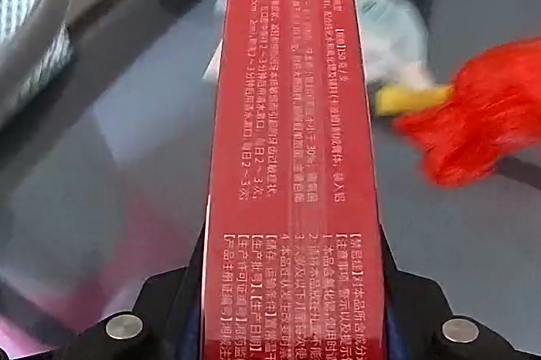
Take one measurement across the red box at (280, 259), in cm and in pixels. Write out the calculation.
True span ≈ 3.6 cm
Edges: (205, 259), (380, 259)
Apparent span = 380 − 205 = 175 px
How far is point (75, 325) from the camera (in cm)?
18.0
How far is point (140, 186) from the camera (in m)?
0.227
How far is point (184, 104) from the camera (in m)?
0.261
